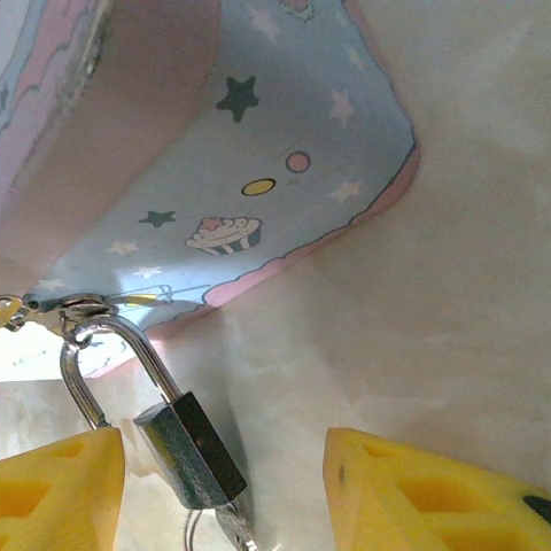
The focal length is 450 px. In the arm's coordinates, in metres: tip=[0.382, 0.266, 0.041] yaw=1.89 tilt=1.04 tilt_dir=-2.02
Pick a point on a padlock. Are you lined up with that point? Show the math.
Padlock: at (186, 455)
Spot straight below the gripper: (313, 437)
Gap right in the image ≈ -0.025 m
Gap up in the image ≈ -0.005 m
Image right, in the arm's axes = (cos(yaw), sin(yaw)) = (cos(1.89), sin(1.89)) = (-0.314, 0.949)
Image up, in the arm's axes = (-sin(yaw), cos(yaw)) = (-0.949, -0.314)
Move = gap right × image right + gap up × image up = -0.025 × (-0.314, 0.949) + (-0.005) × (-0.949, -0.314) = (0.013, -0.022) m
Target = tip + move = (0.382, 0.266) + (0.013, -0.022) = (0.395, 0.244) m
Length of the move = √(0.013² + (-0.022)²) = 0.026 m
Lined up (within 0.02 m)? 0.026 ≥ 0.02, so no
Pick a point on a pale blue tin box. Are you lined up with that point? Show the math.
Pale blue tin box: at (290, 138)
Spot straight below the gripper: (313, 437)
Gap right in the image ≈ 0.030 m (as if seen from straight overhead; perspective puts the point's pixel left of the landing spot)
Gap up in the image ≈ 0.053 m
Image right, in the arm's axes = (cos(yaw), sin(yaw)) = (cos(1.89), sin(1.89)) = (-0.314, 0.949)
Image up, in the arm's axes = (-sin(yaw), cos(yaw)) = (-0.949, -0.314)
Move = gap right × image right + gap up × image up = 0.030 × (-0.314, 0.949) + 0.053 × (-0.949, -0.314) = (-0.060, 0.012) m
Target = tip + move = (0.382, 0.266) + (-0.060, 0.012) = (0.322, 0.278) m
Length of the move = √((-0.060)² + 0.012²) = 0.061 m
Lined up (within 0.02 m)? 0.061 ≥ 0.02, so no
